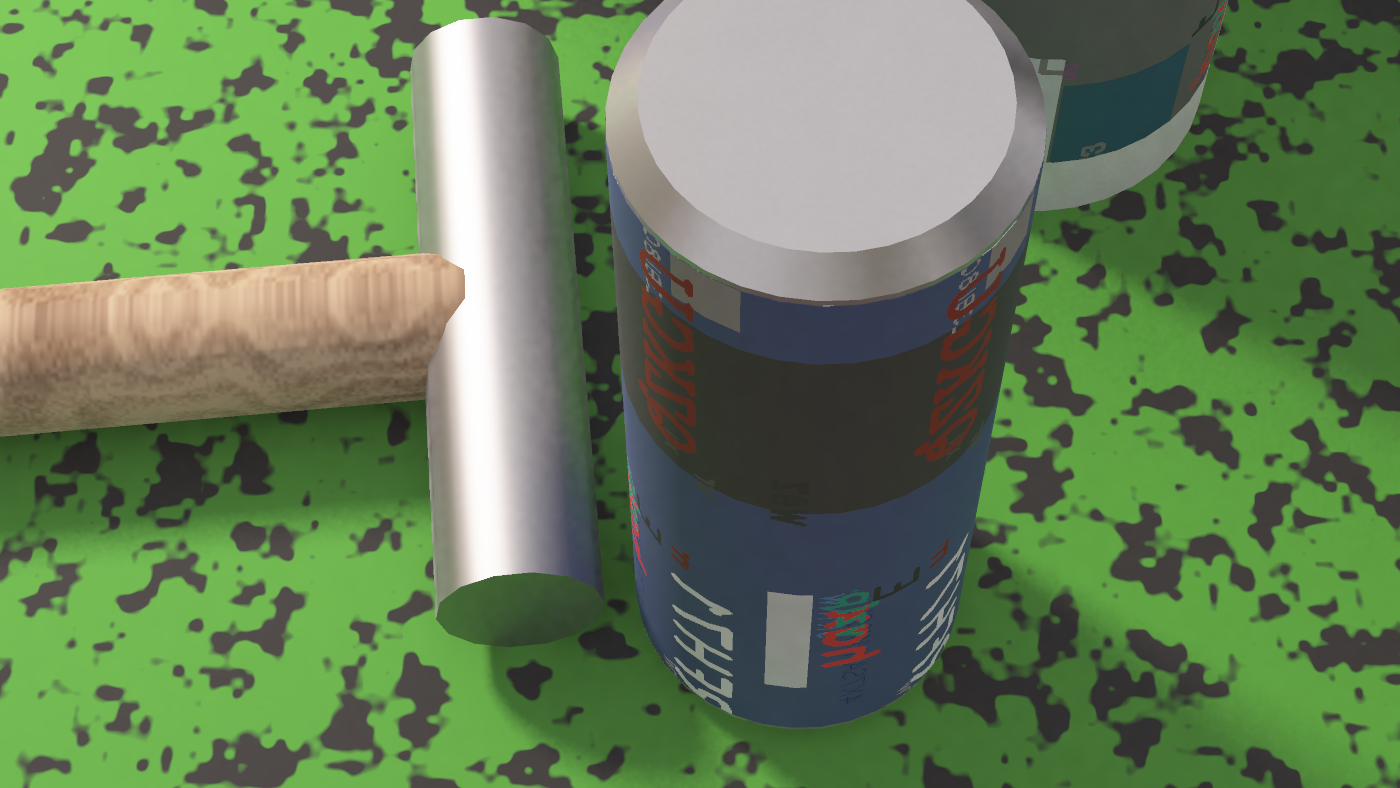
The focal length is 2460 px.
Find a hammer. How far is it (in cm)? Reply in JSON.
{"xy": [388, 342], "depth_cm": 40.6}
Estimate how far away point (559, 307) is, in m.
0.41
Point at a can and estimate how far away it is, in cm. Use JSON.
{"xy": [814, 332], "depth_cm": 28.8}
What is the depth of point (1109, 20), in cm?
40.0
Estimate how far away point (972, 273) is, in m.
0.29
